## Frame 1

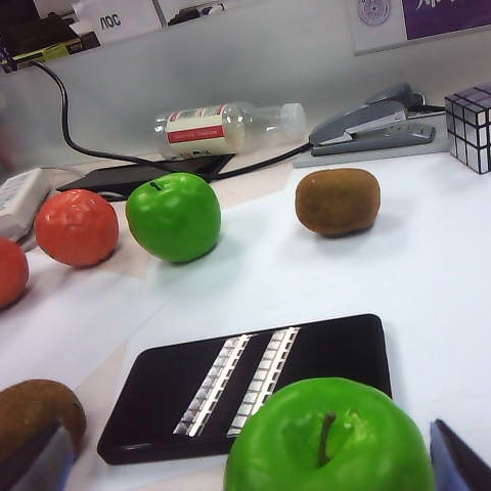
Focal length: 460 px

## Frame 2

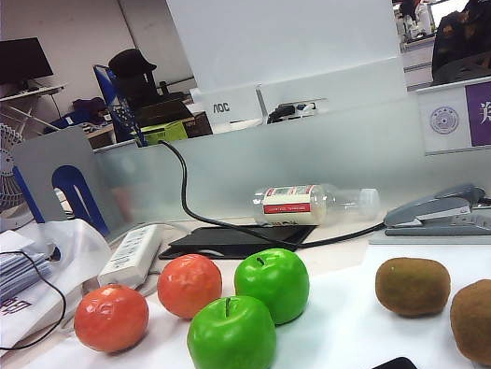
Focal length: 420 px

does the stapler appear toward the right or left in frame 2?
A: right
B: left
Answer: A: right
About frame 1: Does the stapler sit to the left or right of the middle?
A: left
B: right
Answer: B: right
